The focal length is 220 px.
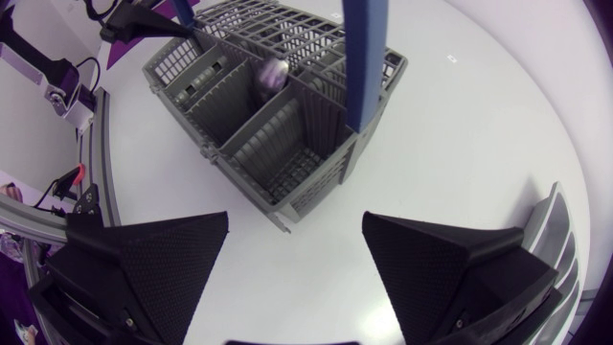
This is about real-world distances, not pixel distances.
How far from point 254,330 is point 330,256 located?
0.122 meters

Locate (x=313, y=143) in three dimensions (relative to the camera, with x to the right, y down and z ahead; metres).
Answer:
(0.016, -0.018, 0.213)

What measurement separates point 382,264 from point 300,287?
14.9cm

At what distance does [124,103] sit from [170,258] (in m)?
0.460

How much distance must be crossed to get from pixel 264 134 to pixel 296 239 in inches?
4.53

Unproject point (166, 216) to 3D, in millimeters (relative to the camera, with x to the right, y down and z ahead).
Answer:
(-171, 71, 240)

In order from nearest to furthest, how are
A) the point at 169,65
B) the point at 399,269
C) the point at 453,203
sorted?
the point at 399,269 → the point at 453,203 → the point at 169,65

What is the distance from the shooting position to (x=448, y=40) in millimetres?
307

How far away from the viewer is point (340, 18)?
344 mm

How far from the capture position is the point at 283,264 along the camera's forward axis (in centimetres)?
20.8

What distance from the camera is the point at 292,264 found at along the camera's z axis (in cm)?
20.7

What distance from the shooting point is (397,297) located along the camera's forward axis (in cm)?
6.5

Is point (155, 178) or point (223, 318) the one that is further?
point (155, 178)

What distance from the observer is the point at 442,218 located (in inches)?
8.02

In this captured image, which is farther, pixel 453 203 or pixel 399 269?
pixel 453 203

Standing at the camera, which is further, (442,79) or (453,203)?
(442,79)

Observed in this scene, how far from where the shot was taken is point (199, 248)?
72mm

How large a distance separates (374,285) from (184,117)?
234 mm

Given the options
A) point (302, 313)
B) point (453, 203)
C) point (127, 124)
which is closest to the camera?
point (302, 313)

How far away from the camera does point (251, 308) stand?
192 millimetres

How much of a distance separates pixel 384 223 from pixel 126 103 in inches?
19.05

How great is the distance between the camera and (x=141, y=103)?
1.063ft

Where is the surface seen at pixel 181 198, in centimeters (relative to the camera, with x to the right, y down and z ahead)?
(-14.8, 4.8, 24.6)
